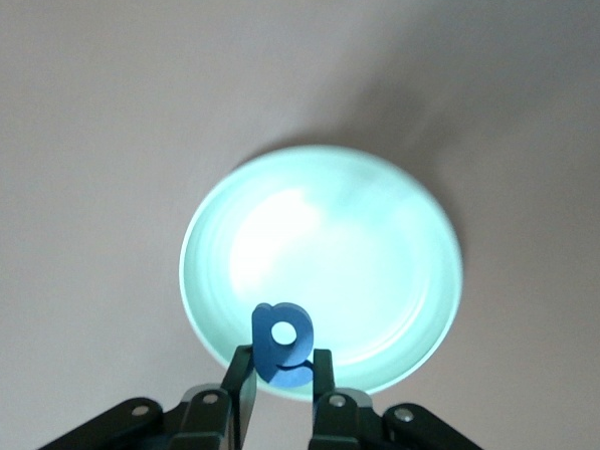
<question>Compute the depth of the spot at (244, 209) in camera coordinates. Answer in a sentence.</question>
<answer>Looking through the camera, the spot at (244, 209) is about 28.1 cm away.</answer>
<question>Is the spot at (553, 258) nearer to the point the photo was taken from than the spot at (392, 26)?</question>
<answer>nope</answer>
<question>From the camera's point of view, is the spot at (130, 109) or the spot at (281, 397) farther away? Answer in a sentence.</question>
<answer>Between the spot at (130, 109) and the spot at (281, 397), the one that lies farther from the camera is the spot at (281, 397).</answer>
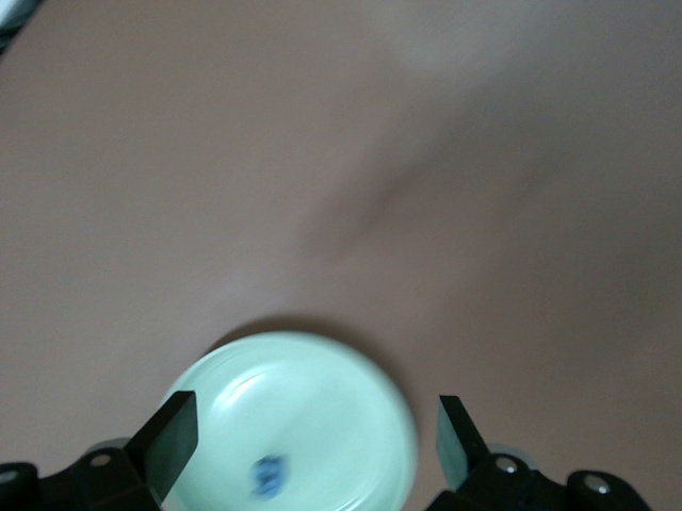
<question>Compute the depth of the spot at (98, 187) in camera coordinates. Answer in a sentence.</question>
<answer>Looking through the camera, the spot at (98, 187) is about 31.5 cm away.</answer>
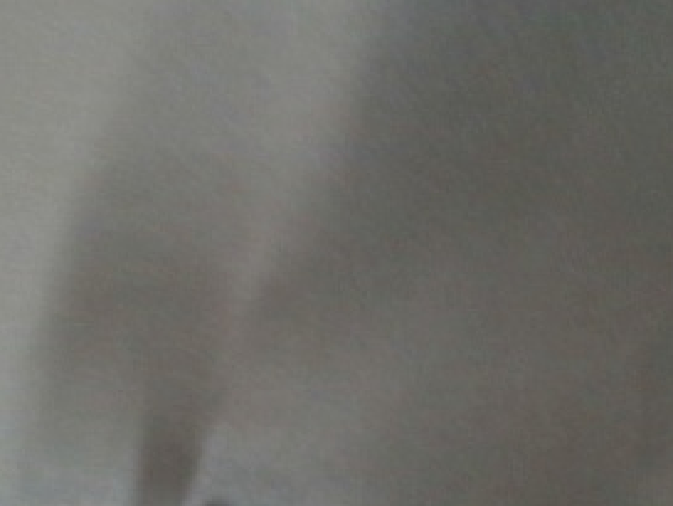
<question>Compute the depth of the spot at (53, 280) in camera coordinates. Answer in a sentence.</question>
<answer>Looking through the camera, the spot at (53, 280) is about 17.6 cm away.</answer>
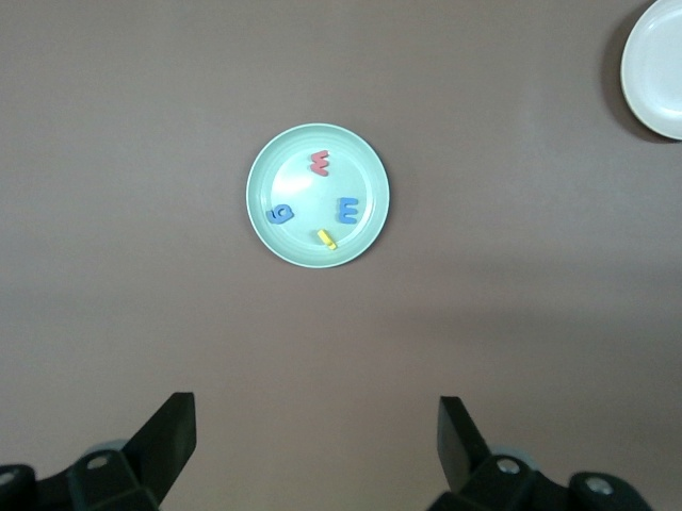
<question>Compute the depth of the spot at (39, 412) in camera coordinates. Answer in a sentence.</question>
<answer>Looking through the camera, the spot at (39, 412) is about 65.1 cm away.</answer>
